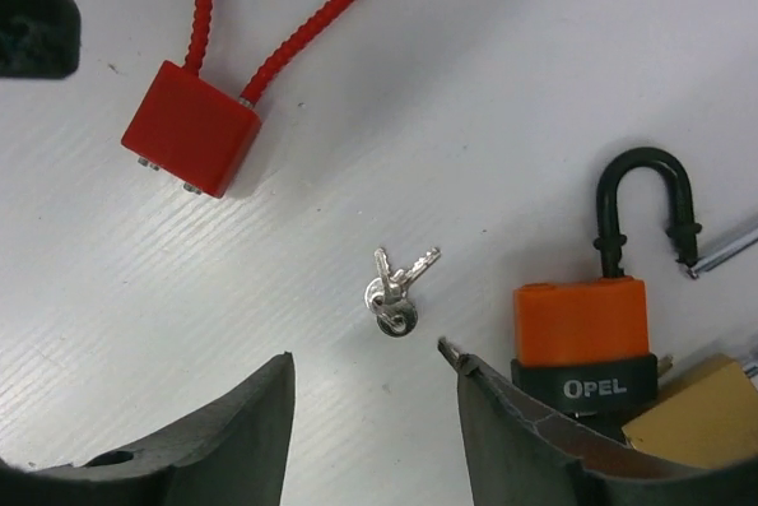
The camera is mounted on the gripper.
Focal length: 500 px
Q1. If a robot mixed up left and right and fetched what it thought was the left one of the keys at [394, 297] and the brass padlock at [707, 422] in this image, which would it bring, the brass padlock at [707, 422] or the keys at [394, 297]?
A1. the brass padlock

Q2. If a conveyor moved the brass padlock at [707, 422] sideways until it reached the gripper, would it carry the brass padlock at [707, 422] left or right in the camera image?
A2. left

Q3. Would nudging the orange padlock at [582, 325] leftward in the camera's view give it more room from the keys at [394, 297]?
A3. no

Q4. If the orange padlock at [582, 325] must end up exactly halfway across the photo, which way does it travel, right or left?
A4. left

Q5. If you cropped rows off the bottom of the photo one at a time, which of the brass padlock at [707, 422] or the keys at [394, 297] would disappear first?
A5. the brass padlock

